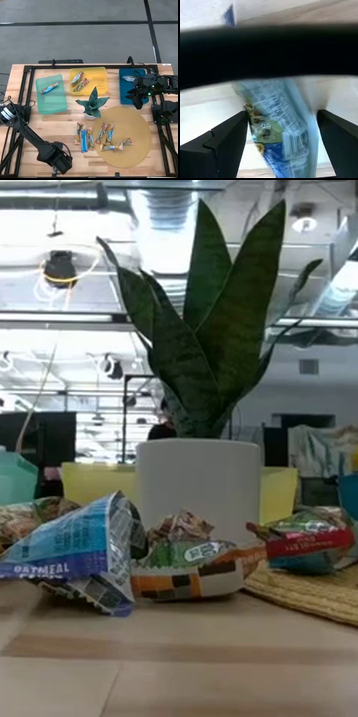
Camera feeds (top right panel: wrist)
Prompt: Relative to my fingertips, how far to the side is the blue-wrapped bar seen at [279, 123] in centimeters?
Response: left: 0.4 cm

